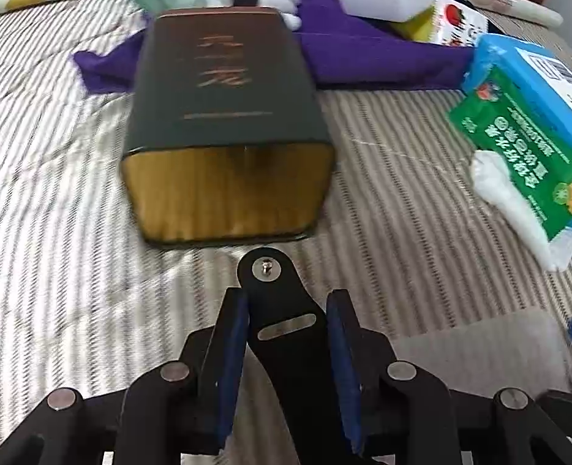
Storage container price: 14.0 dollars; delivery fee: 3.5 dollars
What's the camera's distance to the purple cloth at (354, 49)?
About 224 millimeters from the camera.

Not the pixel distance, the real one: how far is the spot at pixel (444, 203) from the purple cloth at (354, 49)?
The distance is about 116 millimeters.

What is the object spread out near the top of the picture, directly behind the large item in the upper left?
A purple cloth

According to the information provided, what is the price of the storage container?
The price of the storage container is 14.0 dollars.

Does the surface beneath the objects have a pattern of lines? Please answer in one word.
Yes

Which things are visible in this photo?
The photo shows a dark box-like object, a purple cloth, a green and blue item, a white object, a black object and parts of a black gripper on a striped surface.

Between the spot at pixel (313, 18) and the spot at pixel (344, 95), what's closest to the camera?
The spot at pixel (344, 95) is nearer the lens.

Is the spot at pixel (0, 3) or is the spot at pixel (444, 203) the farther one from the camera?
The more distant is the spot at pixel (0, 3).

